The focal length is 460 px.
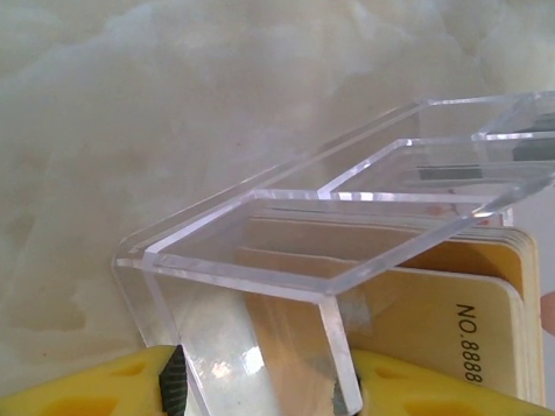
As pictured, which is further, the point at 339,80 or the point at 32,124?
the point at 339,80

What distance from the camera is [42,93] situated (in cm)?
7.8

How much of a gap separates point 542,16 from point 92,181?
0.160 meters

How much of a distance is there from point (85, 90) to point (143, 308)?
0.046 meters

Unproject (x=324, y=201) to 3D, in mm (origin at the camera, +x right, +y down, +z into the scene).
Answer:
(11, -2, 111)

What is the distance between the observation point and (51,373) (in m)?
0.088

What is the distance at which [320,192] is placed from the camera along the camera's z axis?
0.380 feet

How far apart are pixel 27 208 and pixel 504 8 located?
150mm

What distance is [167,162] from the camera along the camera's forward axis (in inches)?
3.69

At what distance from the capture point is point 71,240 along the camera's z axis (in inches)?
3.38

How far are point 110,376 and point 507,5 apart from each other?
157 mm

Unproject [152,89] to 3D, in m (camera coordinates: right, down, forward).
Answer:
(-0.025, -0.024, 0.089)

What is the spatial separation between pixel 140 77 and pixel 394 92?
0.071 meters

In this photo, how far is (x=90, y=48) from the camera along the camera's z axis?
0.082 metres

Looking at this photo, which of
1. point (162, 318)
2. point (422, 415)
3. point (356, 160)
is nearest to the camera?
point (422, 415)

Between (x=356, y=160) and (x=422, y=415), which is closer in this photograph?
(x=422, y=415)

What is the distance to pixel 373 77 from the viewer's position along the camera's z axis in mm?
122

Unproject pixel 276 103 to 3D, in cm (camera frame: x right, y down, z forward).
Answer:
(0.0, -2.4, 10.6)

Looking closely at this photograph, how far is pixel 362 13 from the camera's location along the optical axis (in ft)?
0.379

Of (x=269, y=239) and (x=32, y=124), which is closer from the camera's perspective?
(x=32, y=124)

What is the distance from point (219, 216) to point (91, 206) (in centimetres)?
2.8

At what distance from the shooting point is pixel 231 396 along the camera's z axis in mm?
115

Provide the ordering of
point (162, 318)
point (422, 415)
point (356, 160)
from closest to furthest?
point (422, 415) < point (162, 318) < point (356, 160)
